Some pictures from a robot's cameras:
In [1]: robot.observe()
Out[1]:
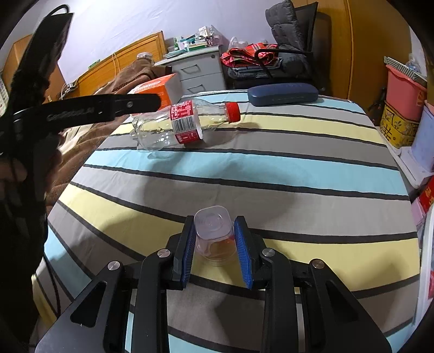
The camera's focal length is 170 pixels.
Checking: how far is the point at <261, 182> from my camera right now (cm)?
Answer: The depth is 17.0 cm.
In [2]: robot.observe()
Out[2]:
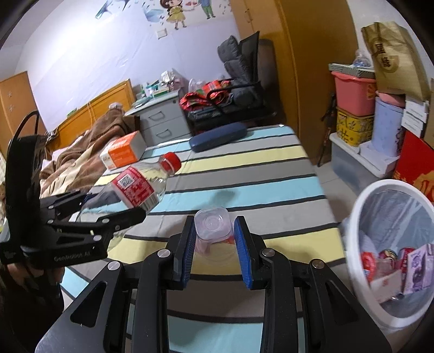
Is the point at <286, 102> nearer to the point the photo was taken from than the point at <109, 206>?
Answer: No.
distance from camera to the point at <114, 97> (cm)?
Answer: It's roughly 118.3 cm from the lens.
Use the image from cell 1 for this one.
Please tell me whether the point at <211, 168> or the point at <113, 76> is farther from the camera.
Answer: The point at <113, 76> is further.
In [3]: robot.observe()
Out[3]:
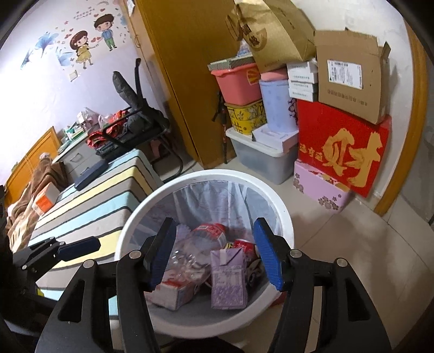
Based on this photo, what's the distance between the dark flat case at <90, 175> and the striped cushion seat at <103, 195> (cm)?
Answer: The distance is about 15.0 cm.
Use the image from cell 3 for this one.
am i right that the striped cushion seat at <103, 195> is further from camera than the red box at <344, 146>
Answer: No.
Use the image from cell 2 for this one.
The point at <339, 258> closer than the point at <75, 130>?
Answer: Yes.
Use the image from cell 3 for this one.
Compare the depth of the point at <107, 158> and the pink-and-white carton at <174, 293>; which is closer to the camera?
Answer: The closer one is the pink-and-white carton at <174, 293>.
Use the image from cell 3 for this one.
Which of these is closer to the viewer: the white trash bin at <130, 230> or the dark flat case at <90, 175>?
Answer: The white trash bin, by the look of it.
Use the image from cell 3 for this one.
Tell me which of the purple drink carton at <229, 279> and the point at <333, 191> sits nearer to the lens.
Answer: Closer: the purple drink carton at <229, 279>
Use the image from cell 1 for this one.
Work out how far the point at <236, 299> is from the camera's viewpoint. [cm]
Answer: It's 10.2 cm away.
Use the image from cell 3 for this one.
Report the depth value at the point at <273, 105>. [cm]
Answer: About 66.2 cm.
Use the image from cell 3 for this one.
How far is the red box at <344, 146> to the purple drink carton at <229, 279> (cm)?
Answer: About 60.4 cm, straight-line.
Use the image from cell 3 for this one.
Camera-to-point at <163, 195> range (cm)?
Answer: 27.7 cm.
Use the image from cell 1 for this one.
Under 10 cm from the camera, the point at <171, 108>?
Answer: No.
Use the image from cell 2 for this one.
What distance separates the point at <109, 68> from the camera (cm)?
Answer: Roughly 109.2 cm.
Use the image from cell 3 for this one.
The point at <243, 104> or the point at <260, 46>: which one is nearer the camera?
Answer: The point at <260, 46> is nearer the lens.
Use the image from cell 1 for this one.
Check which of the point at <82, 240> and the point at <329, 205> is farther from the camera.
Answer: Probably the point at <82, 240>.
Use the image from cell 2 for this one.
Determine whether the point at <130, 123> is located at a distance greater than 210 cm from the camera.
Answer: No.
